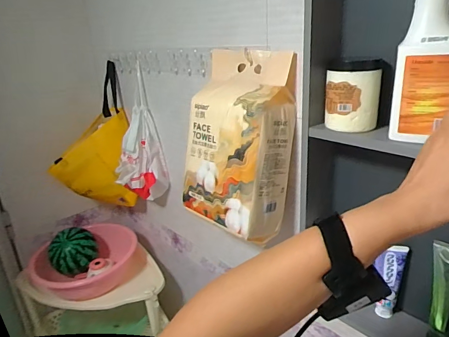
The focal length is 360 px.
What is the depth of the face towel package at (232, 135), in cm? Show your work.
Opposite edges: (256, 49), (239, 237)
True size ≈ 37.5 cm
Apparent size = √((256 - 239)² + (237 - 49)²) = 189 px
Depth = focal length × true size / apparent size = 360 × 37.5 / 189 = 71.4 cm
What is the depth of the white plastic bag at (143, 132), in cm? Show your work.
Opposite edges: (137, 61), (167, 190)
True size ≈ 38.5 cm
Apparent size = √((167 - 137)² + (190 - 61)²) = 132 px
Depth = focal length × true size / apparent size = 360 × 38.5 / 132 = 105.0 cm
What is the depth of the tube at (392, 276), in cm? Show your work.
Opposite edges: (395, 245), (377, 315)
True size ≈ 11.8 cm
Apparent size = √((395 - 377)² + (315 - 245)²) = 72 px
Depth = focal length × true size / apparent size = 360 × 11.8 / 72 = 59.0 cm
